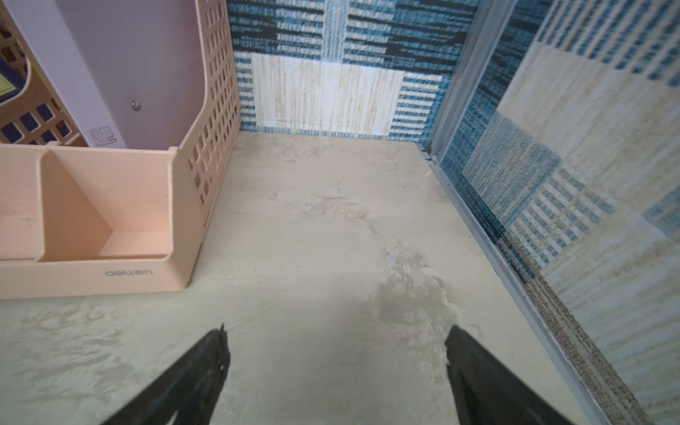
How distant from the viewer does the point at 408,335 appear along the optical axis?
20.9 cm

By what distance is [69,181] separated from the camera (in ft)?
0.607

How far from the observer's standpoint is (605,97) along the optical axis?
0.232 meters

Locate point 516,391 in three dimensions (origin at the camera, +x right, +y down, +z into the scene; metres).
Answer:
(0.048, 0.045, 0.064)

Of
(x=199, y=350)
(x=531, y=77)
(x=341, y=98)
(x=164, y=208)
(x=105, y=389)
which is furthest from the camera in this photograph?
(x=341, y=98)

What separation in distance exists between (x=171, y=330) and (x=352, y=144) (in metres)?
0.345

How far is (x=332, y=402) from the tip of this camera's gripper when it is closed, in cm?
10.7

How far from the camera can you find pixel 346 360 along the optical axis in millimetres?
190

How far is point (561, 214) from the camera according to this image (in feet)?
0.891

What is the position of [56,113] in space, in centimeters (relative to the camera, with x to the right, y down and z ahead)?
(-30.5, -9.8, 25.9)

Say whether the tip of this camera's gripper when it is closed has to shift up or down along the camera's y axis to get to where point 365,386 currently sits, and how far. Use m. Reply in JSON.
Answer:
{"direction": "down", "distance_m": 0.072}

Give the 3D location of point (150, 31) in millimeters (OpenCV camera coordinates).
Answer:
(-167, -150, 214)

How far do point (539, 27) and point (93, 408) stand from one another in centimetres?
54.2

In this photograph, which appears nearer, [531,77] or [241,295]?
[241,295]

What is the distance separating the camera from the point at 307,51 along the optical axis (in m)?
0.375

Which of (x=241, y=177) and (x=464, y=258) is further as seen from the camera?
(x=241, y=177)

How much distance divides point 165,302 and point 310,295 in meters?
0.123

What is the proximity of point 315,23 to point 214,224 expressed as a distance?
306 mm

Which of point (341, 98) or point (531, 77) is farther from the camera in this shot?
point (341, 98)

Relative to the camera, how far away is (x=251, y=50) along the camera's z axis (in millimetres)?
366

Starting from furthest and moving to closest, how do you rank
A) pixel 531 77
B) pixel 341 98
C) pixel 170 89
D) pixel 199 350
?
1. pixel 341 98
2. pixel 531 77
3. pixel 170 89
4. pixel 199 350

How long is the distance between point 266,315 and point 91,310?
137mm

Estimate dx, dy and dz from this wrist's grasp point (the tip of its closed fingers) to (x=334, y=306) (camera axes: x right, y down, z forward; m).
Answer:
(-0.003, 0.031, 0.123)

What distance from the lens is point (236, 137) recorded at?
15.29 inches

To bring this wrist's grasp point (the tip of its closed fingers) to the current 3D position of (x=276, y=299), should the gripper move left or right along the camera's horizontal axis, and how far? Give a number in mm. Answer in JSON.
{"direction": "left", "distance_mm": 54}

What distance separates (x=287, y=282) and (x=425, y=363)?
13.5 cm

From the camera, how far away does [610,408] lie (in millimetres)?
227
